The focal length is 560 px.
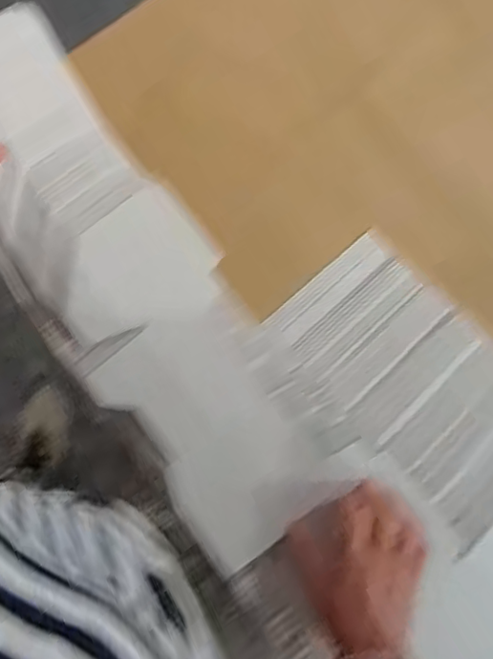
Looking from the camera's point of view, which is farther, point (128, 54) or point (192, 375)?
point (128, 54)

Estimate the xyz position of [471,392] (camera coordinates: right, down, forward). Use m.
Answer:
(0.231, 0.056, 0.689)

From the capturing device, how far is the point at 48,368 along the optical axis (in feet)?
4.344

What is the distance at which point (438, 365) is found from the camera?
0.691m

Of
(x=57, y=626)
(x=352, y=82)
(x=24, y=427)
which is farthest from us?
(x=24, y=427)

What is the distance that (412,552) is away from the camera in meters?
0.563

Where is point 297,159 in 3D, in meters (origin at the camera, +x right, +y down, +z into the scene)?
(0.073, -0.249, 0.816)

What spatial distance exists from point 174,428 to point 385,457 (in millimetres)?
217

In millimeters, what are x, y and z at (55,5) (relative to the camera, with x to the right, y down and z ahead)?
(-649, -1115, 1694)

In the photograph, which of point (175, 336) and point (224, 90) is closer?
point (175, 336)

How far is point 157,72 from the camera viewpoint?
736mm

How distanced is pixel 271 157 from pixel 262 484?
1.491 ft

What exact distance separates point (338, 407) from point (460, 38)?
524 millimetres

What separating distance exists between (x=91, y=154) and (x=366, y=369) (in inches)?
15.12

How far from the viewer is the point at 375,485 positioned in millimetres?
609

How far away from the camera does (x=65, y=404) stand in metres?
1.305

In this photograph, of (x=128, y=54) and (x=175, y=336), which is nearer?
(x=175, y=336)

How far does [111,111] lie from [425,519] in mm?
605

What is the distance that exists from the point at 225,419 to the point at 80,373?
15.1 cm

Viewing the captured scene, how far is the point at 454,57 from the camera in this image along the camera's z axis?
2.536ft

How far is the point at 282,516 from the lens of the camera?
0.583 meters

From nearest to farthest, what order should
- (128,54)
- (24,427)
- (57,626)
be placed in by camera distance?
(57,626) < (128,54) < (24,427)

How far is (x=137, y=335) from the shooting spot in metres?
0.582
